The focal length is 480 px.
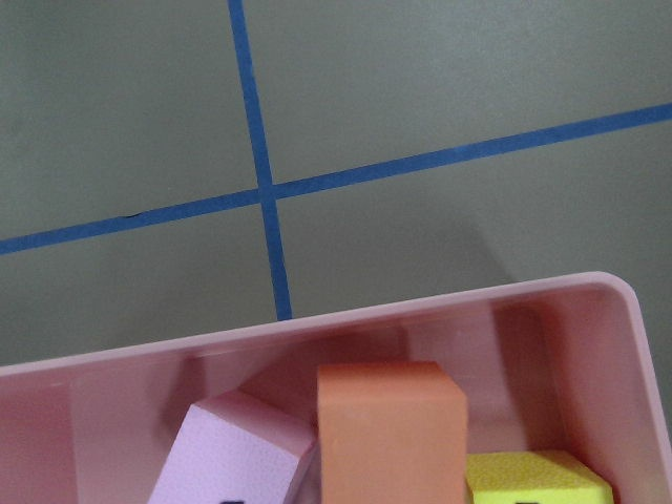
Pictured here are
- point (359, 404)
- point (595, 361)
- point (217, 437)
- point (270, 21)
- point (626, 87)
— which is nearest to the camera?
point (359, 404)

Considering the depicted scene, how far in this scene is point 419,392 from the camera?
19.9 centimetres

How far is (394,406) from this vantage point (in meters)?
0.193

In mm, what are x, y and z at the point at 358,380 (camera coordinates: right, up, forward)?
(10, -58, 216)

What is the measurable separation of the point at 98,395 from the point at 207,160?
170 mm

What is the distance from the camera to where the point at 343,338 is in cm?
29.6

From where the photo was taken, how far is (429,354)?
0.288 m

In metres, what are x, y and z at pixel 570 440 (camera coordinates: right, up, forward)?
(0.130, -0.106, 0.268)

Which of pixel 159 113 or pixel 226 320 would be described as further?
pixel 159 113

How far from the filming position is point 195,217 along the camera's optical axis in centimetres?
32.4

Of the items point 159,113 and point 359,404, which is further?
point 159,113

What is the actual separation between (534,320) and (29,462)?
308mm

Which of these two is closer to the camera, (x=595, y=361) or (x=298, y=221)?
(x=595, y=361)

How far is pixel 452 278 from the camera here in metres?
0.295

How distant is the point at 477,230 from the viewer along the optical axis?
29.6 centimetres

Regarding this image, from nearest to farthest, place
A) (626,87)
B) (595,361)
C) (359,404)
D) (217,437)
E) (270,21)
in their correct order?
(359,404)
(595,361)
(217,437)
(626,87)
(270,21)

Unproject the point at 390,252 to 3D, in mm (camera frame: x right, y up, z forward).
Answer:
(34, -1, 303)

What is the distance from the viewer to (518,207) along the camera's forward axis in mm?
294

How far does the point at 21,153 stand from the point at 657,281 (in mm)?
428

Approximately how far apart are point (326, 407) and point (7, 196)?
0.296 metres

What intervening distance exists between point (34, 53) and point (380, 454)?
14.60 inches

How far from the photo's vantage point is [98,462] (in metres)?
0.310

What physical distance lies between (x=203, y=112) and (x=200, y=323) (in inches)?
5.64
